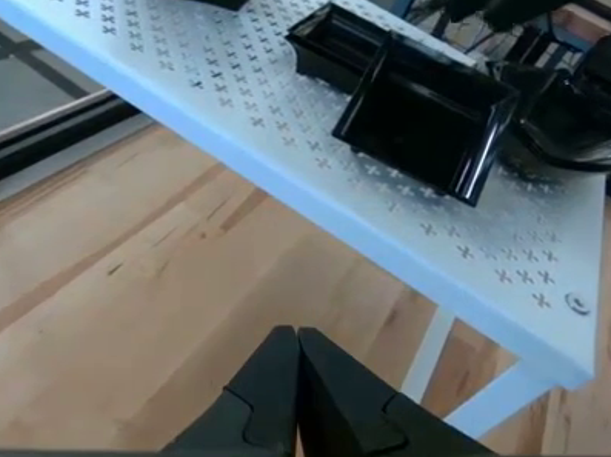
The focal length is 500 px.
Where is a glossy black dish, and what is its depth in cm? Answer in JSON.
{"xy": [430, 110], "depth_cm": 21.3}
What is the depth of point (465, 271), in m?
0.179
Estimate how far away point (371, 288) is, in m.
0.385
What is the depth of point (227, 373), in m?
0.299
